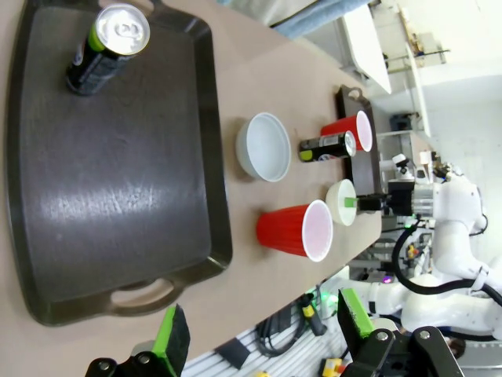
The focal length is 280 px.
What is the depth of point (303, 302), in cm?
82.4
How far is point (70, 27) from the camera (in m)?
0.258
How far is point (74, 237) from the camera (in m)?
0.271
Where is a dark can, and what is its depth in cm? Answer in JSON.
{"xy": [339, 145], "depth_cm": 52.0}
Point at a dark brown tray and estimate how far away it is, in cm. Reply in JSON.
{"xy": [118, 196], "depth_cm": 31.5}
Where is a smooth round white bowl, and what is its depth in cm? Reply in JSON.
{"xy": [342, 190], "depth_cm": 67.0}
